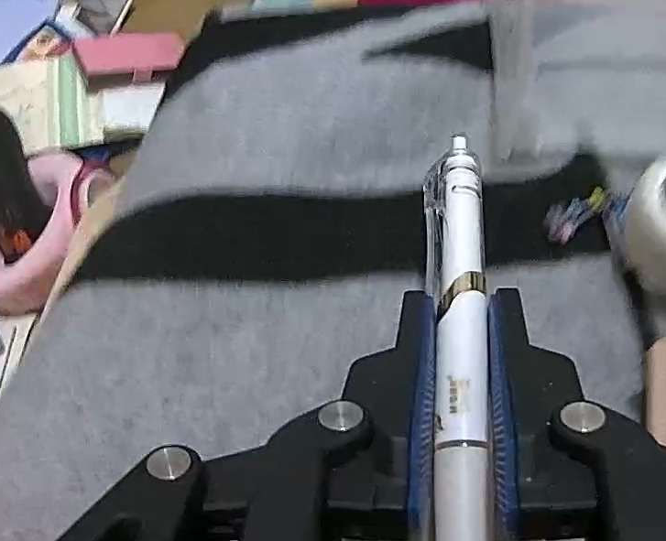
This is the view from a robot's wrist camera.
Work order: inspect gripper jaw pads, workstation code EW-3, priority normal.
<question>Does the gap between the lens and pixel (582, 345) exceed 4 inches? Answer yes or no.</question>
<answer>yes</answer>
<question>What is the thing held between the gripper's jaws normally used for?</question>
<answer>It is normally used for writing or drawing by hand.</answer>
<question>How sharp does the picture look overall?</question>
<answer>It is somewhat soft and grainy, with the items around the edges looking blurry.</answer>
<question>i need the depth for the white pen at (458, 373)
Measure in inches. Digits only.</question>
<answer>4.1</answer>
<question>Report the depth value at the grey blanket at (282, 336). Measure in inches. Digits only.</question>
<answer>6.5</answer>
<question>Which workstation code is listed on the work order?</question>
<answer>EW-3</answer>
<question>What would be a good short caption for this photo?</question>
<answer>Robot gripper holding a white pen</answer>
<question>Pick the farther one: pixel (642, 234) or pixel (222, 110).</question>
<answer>pixel (222, 110)</answer>
